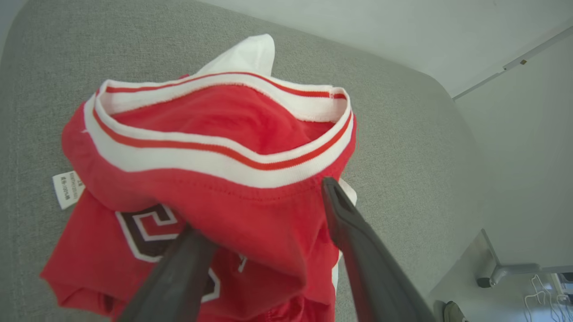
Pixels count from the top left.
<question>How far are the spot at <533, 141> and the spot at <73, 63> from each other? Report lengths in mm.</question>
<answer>About 1082mm, straight-line.</answer>
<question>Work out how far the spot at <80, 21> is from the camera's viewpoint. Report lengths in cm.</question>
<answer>About 17.2cm.</answer>
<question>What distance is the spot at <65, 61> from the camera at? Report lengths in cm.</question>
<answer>Estimated at 16.1cm.</answer>
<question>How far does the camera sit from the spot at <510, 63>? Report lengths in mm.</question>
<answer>I'd estimate 543mm.</answer>
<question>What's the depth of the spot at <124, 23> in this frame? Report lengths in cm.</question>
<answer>That's 18.8cm.</answer>
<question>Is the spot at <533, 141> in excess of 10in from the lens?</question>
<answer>yes</answer>
